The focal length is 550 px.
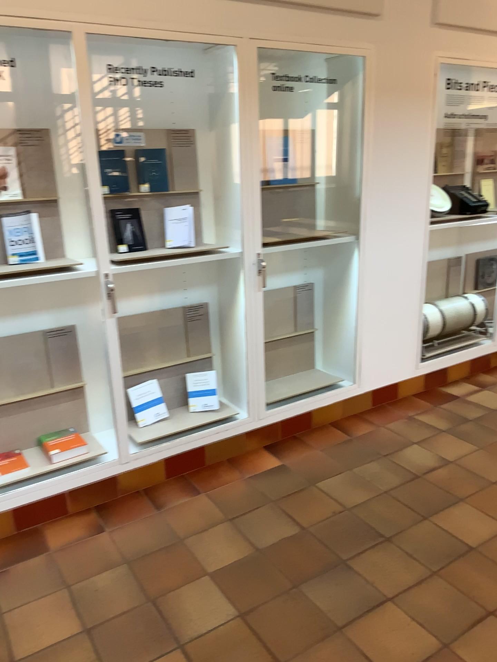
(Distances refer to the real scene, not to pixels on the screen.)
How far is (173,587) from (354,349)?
1.87m

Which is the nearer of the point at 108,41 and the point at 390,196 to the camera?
the point at 108,41

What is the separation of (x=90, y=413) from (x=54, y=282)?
748mm

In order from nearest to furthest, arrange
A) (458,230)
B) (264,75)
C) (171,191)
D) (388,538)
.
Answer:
1. (388,538)
2. (171,191)
3. (264,75)
4. (458,230)

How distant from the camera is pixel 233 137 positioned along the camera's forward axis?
2.78m

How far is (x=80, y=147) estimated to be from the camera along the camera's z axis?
266cm

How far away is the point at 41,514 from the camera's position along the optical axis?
2.57 metres

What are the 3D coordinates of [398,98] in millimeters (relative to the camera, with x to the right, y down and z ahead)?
(882, -1317, 3211)

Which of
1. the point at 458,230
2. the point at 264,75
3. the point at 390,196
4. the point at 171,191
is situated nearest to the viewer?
the point at 171,191

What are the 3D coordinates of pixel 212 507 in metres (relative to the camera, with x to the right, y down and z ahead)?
(-0.17, 0.88, 2.65)

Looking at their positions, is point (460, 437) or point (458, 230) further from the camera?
point (458, 230)

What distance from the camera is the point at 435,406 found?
364 centimetres

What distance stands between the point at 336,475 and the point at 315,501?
255 millimetres

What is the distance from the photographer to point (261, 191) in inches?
129

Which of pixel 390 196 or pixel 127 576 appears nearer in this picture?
pixel 127 576

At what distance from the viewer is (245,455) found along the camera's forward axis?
3102 millimetres

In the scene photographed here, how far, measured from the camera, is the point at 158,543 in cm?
241

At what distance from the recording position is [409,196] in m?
3.45

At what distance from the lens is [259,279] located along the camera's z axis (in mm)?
3025

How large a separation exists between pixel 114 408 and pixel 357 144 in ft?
6.51

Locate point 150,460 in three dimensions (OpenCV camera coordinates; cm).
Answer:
(-50, 71, 285)

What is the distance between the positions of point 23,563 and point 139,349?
120 cm

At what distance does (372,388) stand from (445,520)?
4.13ft
